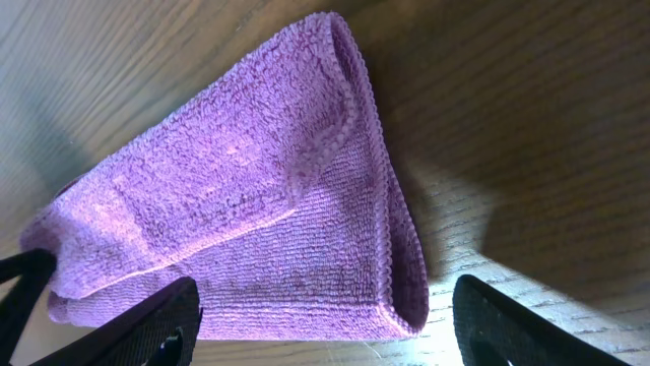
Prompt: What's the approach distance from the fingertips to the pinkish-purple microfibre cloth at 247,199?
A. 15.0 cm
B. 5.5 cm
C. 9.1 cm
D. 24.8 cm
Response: B. 5.5 cm

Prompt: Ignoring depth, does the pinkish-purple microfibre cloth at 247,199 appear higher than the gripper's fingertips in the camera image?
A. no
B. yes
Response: B. yes

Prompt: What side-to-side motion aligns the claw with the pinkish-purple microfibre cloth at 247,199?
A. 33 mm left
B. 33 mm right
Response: A. 33 mm left

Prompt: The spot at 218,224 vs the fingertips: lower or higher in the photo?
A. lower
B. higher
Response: B. higher

